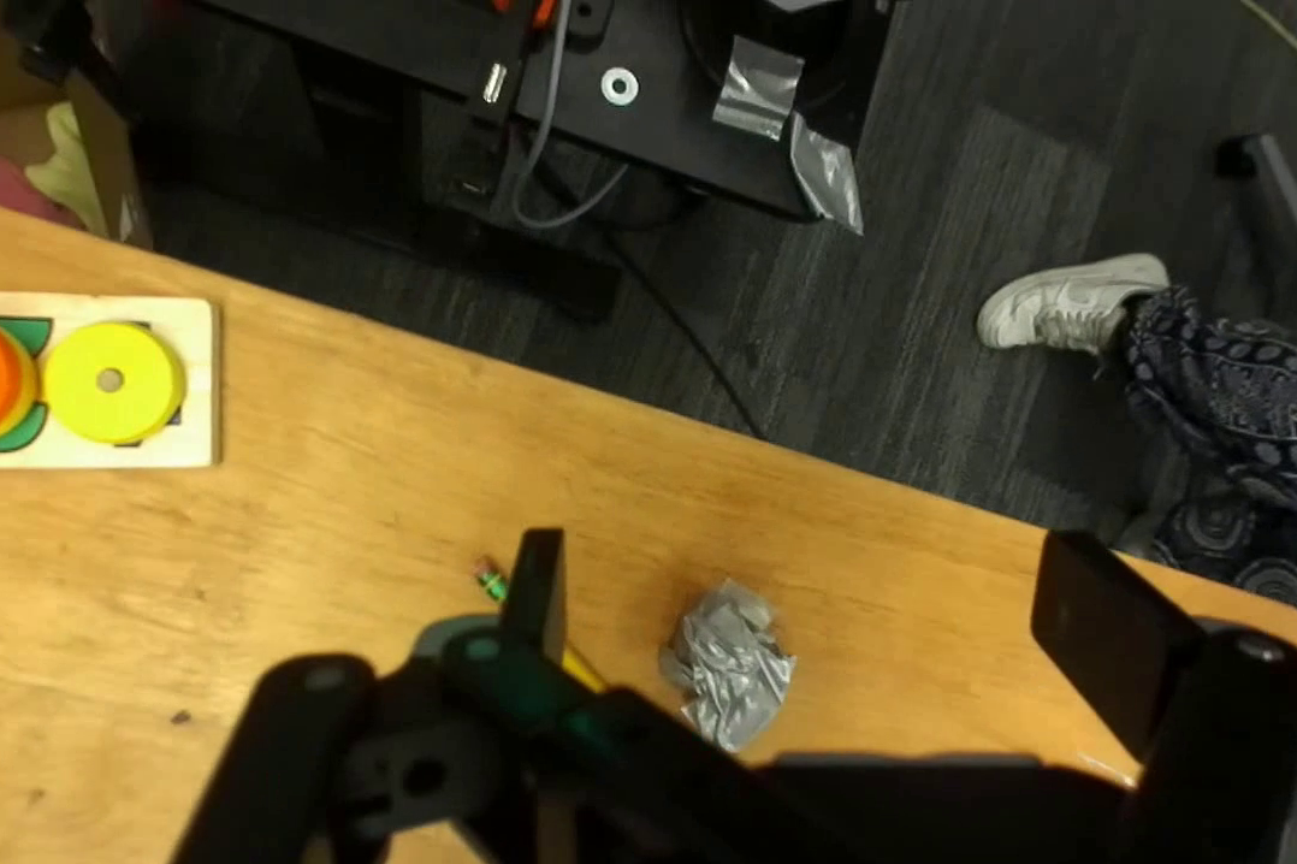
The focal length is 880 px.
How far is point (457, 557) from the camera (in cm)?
30.7
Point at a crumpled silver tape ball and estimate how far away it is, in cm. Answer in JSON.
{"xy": [734, 669], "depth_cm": 30.7}
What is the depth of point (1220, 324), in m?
1.088
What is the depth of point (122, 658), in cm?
28.4
